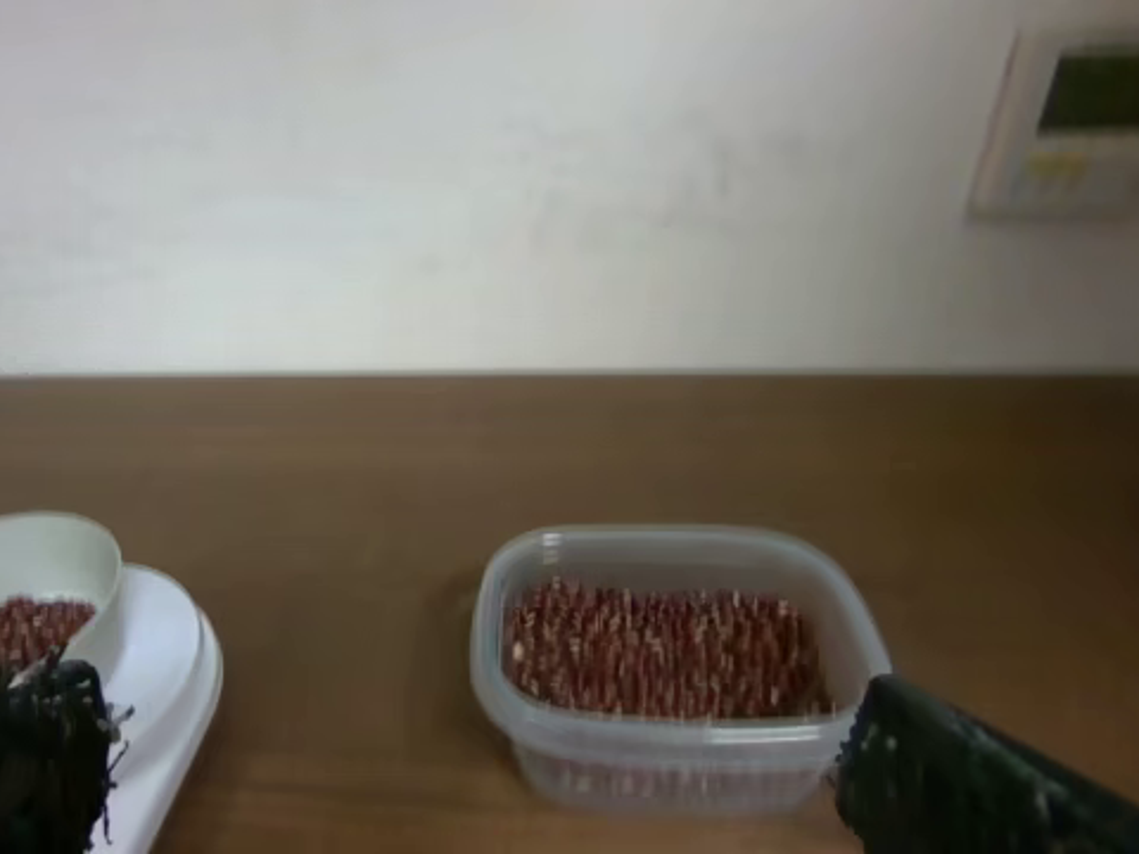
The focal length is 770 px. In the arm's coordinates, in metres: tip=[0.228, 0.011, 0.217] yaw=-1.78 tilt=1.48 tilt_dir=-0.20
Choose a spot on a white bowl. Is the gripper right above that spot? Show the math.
White bowl: at (43, 556)
Spot straight below the gripper: below the image
Gap right in the image ≈ -0.226 m
Gap up in the image ≈ 0.227 m
Image right, in the arm's axes = (cos(yaw), sin(yaw)) = (cos(-1.78), sin(-1.78)) = (-0.208, -0.978)
Image up, in the arm's axes = (-sin(yaw), cos(yaw)) = (0.978, -0.208)
Move = gap right × image right + gap up × image up = -0.226 × (-0.208, -0.978) + 0.227 × (0.978, -0.208) = (0.269, 0.174) m
Target = tip + move = (0.228, 0.011) + (0.269, 0.174) = (0.497, 0.185) m
Distance to move = √(0.269² + 0.174²) = 0.320 m
Lined up (within 0.02 m)? 0.320 ≥ 0.02, so no
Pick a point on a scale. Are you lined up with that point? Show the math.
Scale: at (164, 679)
Spot straight below the gripper: below the image
Gap right in the image ≈ -0.154 m
Gap up in the image ≈ 0.177 m
Image right, in the arm's axes = (cos(yaw), sin(yaw)) = (cos(-1.78), sin(-1.78)) = (-0.208, -0.978)
Image up, in the arm's axes = (-sin(yaw), cos(yaw)) = (0.978, -0.208)
Move = gap right × image right + gap up × image up = -0.154 × (-0.208, -0.978) + 0.177 × (0.978, -0.208) = (0.205, 0.114) m
Target = tip + move = (0.228, 0.011) + (0.205, 0.114) = (0.433, 0.125) m
Distance to move = √(0.205² + 0.114²) = 0.235 m
Lined up (within 0.02 m)? 0.235 ≥ 0.02, so no
